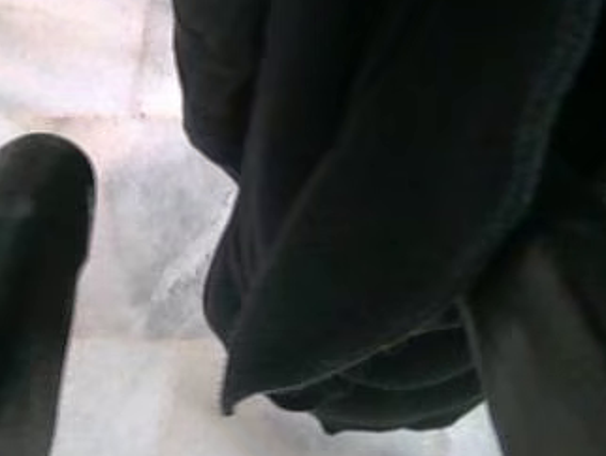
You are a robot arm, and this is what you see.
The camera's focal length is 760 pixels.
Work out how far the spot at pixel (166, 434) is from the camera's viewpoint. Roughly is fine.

Around 695 millimeters.

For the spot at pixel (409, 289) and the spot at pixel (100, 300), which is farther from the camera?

The spot at pixel (100, 300) is farther.

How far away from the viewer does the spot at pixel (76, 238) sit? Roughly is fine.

It's roughly 88 millimeters from the lens.

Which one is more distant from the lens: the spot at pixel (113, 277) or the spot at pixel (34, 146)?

Looks like the spot at pixel (113, 277).

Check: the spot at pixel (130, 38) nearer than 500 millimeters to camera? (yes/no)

No.

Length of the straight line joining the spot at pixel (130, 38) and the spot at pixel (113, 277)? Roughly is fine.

Approximately 281 millimeters.

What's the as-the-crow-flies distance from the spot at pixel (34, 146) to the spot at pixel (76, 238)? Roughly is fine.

Best guess: 17 millimeters.

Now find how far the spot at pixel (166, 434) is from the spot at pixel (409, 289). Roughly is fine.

approx 647 millimeters

